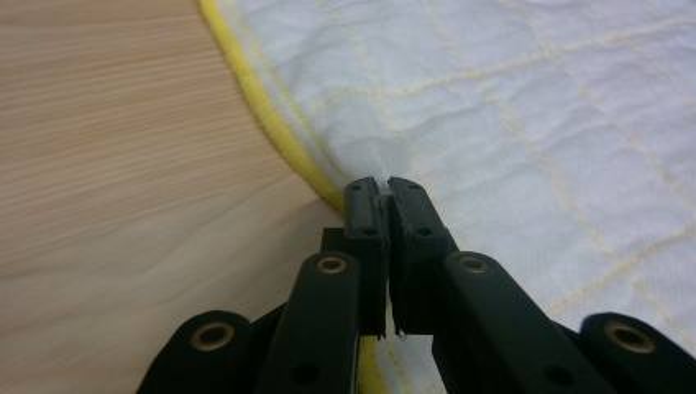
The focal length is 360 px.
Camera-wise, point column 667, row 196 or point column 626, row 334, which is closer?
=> Point column 626, row 334
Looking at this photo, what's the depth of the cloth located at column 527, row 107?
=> About 14.9 centimetres
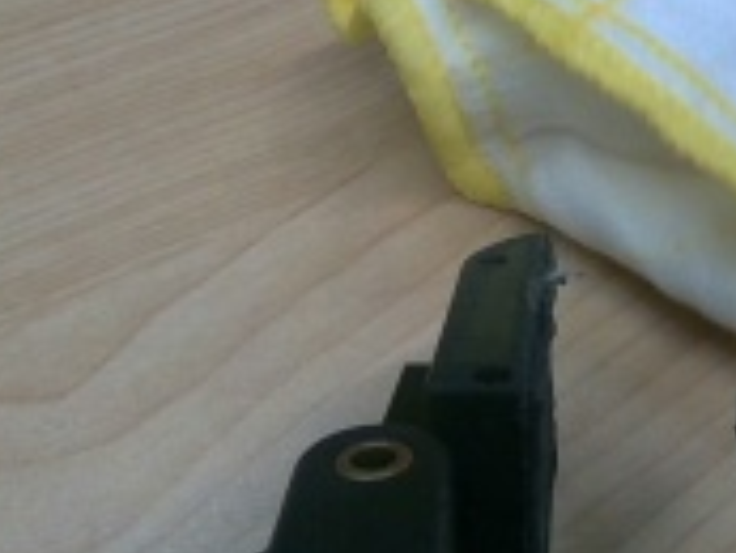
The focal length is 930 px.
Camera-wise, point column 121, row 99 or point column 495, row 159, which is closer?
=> Point column 495, row 159
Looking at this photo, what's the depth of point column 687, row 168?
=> About 10.8 centimetres
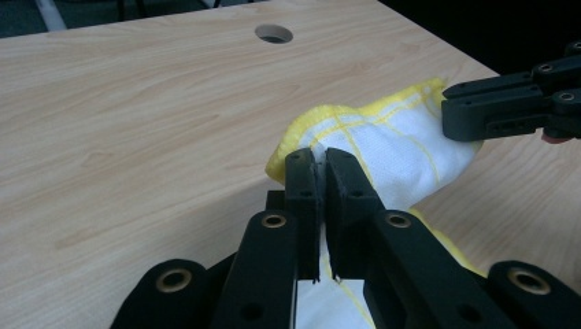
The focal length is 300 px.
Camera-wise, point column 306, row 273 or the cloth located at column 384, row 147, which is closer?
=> Point column 306, row 273
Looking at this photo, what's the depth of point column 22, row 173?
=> About 20.5 centimetres
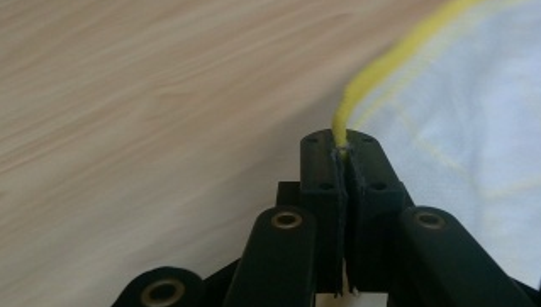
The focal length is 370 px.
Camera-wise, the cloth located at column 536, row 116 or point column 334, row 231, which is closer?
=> Point column 334, row 231
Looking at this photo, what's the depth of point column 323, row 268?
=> About 7.9 centimetres
